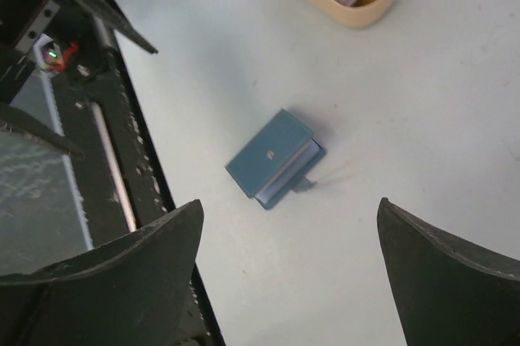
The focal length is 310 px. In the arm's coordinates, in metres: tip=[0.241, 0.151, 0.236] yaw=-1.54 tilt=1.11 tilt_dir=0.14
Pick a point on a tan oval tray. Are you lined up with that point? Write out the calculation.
Tan oval tray: at (360, 16)
Going straight down, the gripper lands at: (331, 225)
Error right in the picture ≈ 0.046 m
Error up in the picture ≈ 0.250 m
Picture right, in the arm's axes = (cos(yaw), sin(yaw)) = (cos(-1.54), sin(-1.54)) = (0.031, -1.000)
Picture up, in the arm's axes = (-sin(yaw), cos(yaw)) = (1.000, 0.031)
Move = error right · picture right + error up · picture up = 0.046 · (0.031, -1.000) + 0.250 · (1.000, 0.031) = (0.251, -0.038) m
Goal = tip + move = (0.241, 0.151) + (0.251, -0.038) = (0.492, 0.113) m
Length of the move = √(0.251² + (-0.038)²) = 0.254 m
Lined up (within 0.02 m)? 0.254 ≥ 0.02, so no
